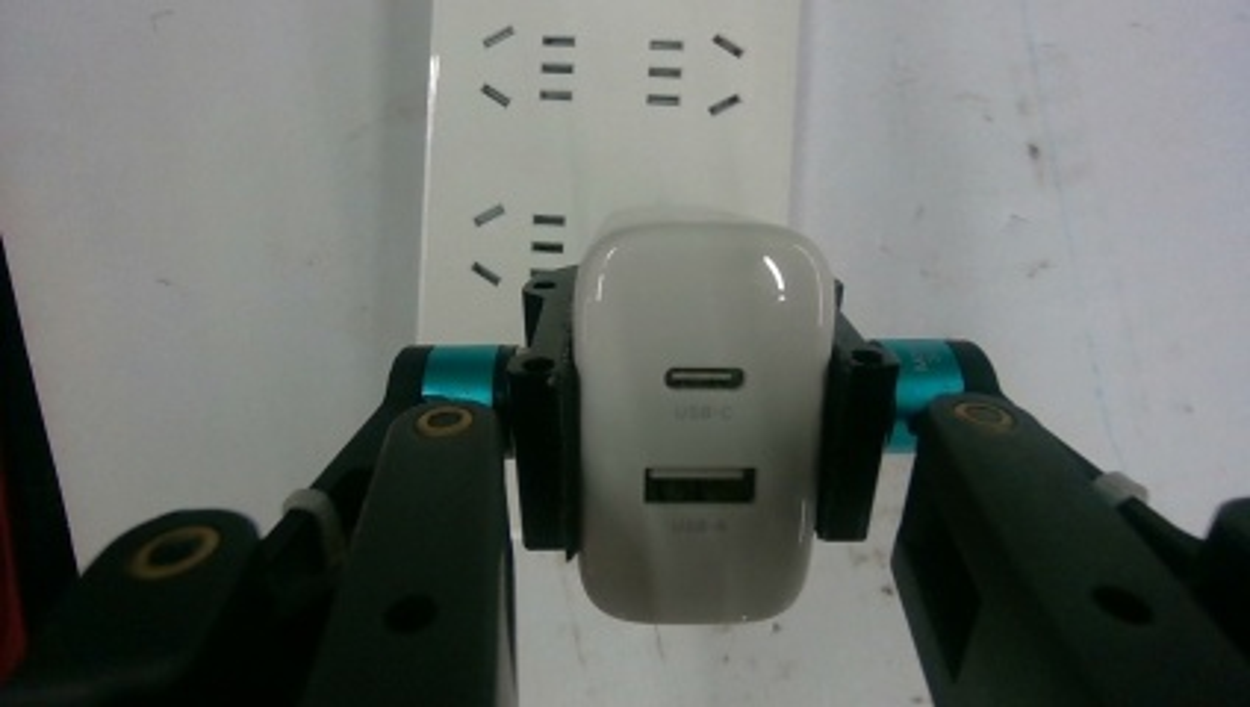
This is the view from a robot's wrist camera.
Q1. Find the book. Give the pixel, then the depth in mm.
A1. Can't see any book.

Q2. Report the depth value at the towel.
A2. Not in view.

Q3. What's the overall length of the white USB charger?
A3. Around 59mm.

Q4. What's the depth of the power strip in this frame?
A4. Around 150mm.

